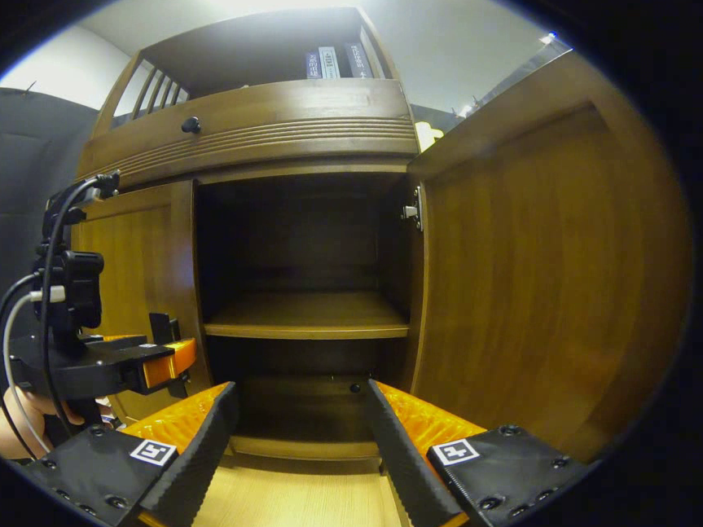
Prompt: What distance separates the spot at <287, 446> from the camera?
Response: 348 millimeters

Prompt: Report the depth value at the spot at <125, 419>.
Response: 275 millimeters

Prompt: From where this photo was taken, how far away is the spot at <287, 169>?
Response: 277 millimeters

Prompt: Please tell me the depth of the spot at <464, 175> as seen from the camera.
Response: 179 millimeters

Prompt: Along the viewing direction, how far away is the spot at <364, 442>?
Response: 371 millimeters

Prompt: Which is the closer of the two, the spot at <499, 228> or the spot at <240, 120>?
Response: The spot at <499, 228>

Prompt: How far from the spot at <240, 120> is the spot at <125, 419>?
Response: 629 millimeters

